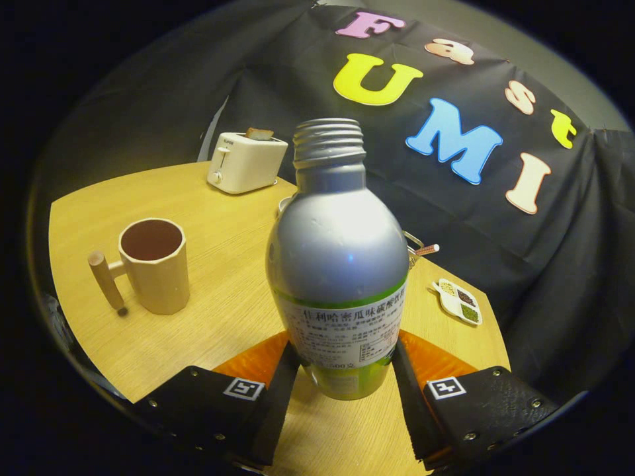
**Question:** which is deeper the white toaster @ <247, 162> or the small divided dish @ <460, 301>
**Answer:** the white toaster

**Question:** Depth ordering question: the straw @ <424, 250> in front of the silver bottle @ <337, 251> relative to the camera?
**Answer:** no

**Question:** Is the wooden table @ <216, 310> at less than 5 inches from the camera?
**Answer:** no

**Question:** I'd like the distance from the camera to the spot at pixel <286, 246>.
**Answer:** 7.9 centimetres

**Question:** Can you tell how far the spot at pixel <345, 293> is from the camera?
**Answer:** 7.3 centimetres

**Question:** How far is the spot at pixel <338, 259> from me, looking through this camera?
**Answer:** 7.2 centimetres

